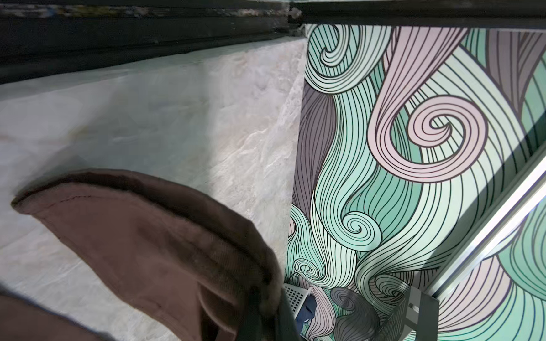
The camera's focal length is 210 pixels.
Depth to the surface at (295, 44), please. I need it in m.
0.373 metres
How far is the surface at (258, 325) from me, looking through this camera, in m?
0.070 metres
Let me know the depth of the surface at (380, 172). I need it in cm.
47.6 centimetres
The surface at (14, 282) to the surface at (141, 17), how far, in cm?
24.1 centimetres
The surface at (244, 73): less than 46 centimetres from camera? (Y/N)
Y
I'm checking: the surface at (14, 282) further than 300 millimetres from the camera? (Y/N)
N
